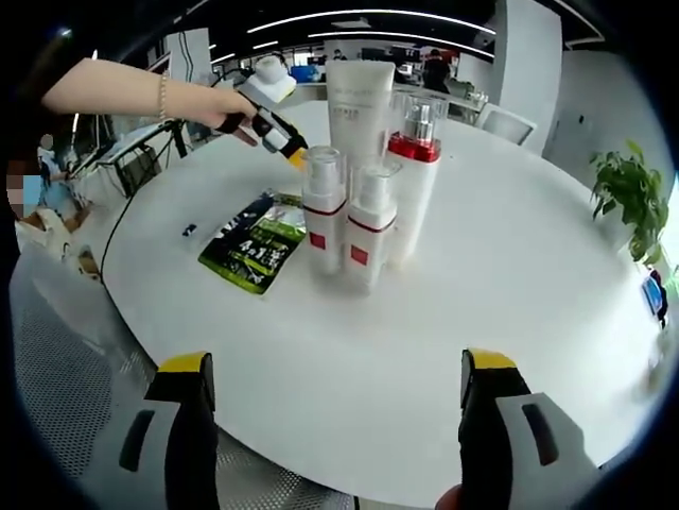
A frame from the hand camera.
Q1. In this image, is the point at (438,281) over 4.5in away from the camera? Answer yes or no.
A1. yes

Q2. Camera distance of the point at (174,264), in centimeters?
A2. about 23.9cm

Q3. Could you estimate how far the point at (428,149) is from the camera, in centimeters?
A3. about 13.6cm

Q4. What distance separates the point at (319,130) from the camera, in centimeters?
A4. about 56.3cm

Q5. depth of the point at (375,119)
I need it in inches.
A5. about 5.8in

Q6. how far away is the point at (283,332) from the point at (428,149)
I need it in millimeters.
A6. about 185mm

